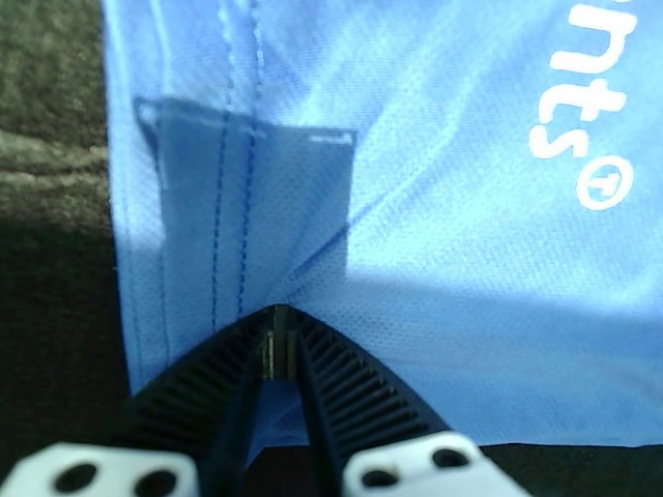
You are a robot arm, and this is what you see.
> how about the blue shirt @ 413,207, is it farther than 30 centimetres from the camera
No.
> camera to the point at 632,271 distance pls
From the viewpoint of this photo, the point at 632,271 is 13.9 centimetres away.
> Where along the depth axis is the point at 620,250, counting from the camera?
The point at 620,250 sits 13.7 centimetres from the camera.
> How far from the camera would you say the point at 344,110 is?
The estimated depth of the point at 344,110 from the camera is 10.9 centimetres.
